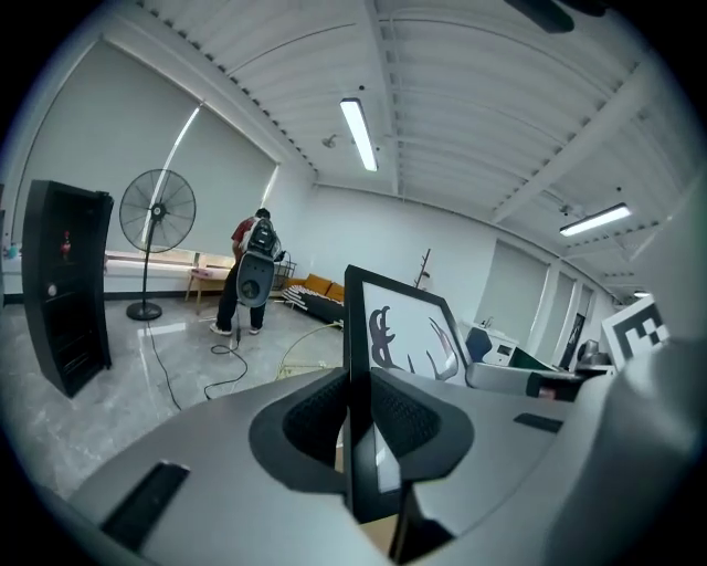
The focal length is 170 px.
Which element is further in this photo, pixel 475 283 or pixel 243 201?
pixel 475 283

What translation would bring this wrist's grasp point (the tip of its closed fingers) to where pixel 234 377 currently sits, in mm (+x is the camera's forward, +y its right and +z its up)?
(900, -932, -658)

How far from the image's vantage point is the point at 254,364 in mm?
1257

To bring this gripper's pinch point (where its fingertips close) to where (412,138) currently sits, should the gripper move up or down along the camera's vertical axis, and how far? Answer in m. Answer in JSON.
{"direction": "up", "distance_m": 1.880}

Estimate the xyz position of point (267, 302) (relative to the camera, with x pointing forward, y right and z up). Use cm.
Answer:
(284.0, -161.2, -33.0)

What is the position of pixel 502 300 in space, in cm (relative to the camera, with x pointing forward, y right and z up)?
(260.0, 280.2, -30.4)

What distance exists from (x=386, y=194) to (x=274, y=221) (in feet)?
7.330

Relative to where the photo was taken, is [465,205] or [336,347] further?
[465,205]

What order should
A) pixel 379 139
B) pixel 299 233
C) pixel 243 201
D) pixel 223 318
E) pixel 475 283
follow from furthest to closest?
pixel 299 233
pixel 475 283
pixel 243 201
pixel 379 139
pixel 223 318

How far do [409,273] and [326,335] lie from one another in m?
1.824

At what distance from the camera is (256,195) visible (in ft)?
8.184

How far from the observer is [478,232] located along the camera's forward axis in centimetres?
267.6

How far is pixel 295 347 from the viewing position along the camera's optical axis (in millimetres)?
1773

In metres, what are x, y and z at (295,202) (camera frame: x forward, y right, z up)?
(3.257, -1.296, 1.748)

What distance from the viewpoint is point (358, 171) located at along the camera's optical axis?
285.5 centimetres

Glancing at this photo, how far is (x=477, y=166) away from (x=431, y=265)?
177.2cm

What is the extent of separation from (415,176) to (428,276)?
1.746 metres

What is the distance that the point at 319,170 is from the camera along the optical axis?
318.9 cm

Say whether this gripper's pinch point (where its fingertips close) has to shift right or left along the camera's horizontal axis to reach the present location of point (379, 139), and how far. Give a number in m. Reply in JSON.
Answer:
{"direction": "right", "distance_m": 0.315}

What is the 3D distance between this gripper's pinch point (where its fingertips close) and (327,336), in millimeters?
2367

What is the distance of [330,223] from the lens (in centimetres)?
339.2

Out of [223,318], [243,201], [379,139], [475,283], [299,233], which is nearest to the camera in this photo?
[223,318]

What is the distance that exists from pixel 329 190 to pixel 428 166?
2.159m

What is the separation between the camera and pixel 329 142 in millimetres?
1749

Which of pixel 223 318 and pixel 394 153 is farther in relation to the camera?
pixel 394 153

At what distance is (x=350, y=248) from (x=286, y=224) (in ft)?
4.784

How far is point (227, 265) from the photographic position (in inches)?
97.81
